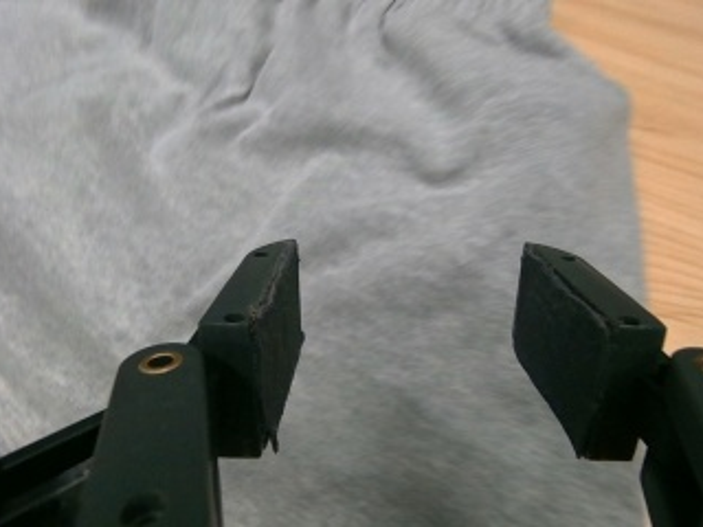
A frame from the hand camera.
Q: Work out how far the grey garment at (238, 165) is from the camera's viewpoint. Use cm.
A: Approximately 20.9 cm
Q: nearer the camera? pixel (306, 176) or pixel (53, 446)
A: Pixel (53, 446)
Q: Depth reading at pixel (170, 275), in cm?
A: Approximately 17.7 cm
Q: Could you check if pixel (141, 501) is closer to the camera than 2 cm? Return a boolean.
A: False
